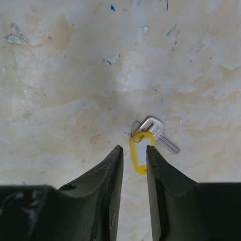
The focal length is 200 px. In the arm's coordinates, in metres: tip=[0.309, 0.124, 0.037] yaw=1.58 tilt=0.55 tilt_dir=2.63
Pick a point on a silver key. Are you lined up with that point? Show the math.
Silver key: pixel (156, 131)
Where the gripper would land: (127, 135)
Offset right in the picture ≈ 0.026 m
Offset up in the picture ≈ 0.000 m
Picture right, in the arm's axes = (cos(yaw), sin(yaw)) = (cos(1.58), sin(1.58)) = (-0.009, 1.000)
Picture up, in the arm's axes = (-sin(yaw), cos(yaw)) = (-1.000, -0.009)
Move = offset right × picture right + offset up × picture up = 0.026 × (-0.009, 1.000) + 0.000 × (-1.000, -0.009) = (0.000, 0.026) m
New position = tip + move = (0.309, 0.124) + (0.000, 0.026) = (0.309, 0.150) m
Distance to move = √(0.000² + 0.026²) = 0.026 m
Lined up (within 0.02 m)? 0.026 ≥ 0.02, so no
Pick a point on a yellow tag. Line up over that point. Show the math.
Yellow tag: pixel (139, 156)
Where the gripper would land: (127, 135)
Offset right in the picture ≈ 0.010 m
Offset up in the picture ≈ -0.024 m
Picture right, in the arm's axes = (cos(yaw), sin(yaw)) = (cos(1.58), sin(1.58)) = (-0.009, 1.000)
Picture up, in the arm's axes = (-sin(yaw), cos(yaw)) = (-1.000, -0.009)
Move = offset right × picture right + offset up × picture up = 0.010 × (-0.009, 1.000) + (-0.024) × (-1.000, -0.009) = (0.024, 0.010) m
New position = tip + move = (0.309, 0.124) + (0.024, 0.010) = (0.333, 0.134) m
Distance to move = √(0.024² + 0.010²) = 0.026 m
Lined up before moving (within 0.02 m)? 0.026 ≥ 0.02, so no
